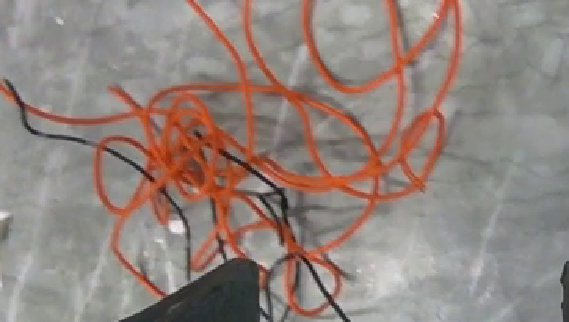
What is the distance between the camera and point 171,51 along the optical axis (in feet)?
0.79

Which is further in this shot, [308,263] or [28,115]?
[28,115]

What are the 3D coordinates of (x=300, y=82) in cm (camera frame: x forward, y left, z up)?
(22.2, -0.6, 2.5)

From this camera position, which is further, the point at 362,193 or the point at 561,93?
the point at 362,193

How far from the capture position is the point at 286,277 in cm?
23.7

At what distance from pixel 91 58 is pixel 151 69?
0.02 meters

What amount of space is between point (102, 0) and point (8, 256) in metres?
0.11

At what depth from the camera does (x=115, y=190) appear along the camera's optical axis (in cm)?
26.2

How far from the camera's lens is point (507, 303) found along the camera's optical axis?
0.665ft

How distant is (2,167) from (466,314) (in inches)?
7.21

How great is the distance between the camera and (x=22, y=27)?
267 mm

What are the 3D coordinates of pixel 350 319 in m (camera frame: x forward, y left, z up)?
(0.228, -0.023, -0.053)

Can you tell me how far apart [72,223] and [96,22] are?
75 mm

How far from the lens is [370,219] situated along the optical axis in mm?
219

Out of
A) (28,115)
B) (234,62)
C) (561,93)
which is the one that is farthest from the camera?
(28,115)

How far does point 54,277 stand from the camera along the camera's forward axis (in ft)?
0.93

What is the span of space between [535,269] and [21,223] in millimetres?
195

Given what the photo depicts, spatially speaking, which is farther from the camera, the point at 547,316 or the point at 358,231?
the point at 358,231

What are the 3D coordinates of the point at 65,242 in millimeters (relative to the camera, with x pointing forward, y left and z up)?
(277, 80, -31)

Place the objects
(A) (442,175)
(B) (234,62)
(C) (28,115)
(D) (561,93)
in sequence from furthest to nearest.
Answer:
(C) (28,115) > (B) (234,62) > (A) (442,175) > (D) (561,93)

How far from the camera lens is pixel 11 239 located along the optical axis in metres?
0.29

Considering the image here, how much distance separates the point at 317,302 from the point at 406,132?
2.64 inches

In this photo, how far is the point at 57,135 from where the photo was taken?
26.9 cm
